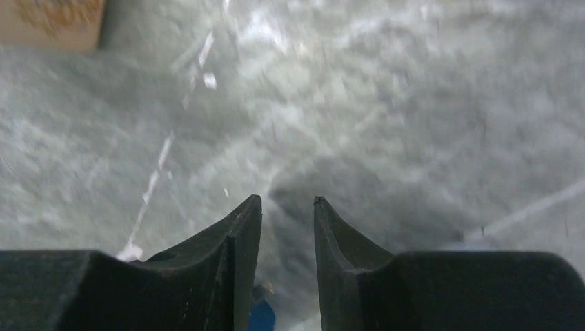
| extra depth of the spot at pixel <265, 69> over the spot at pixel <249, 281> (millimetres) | 37 |
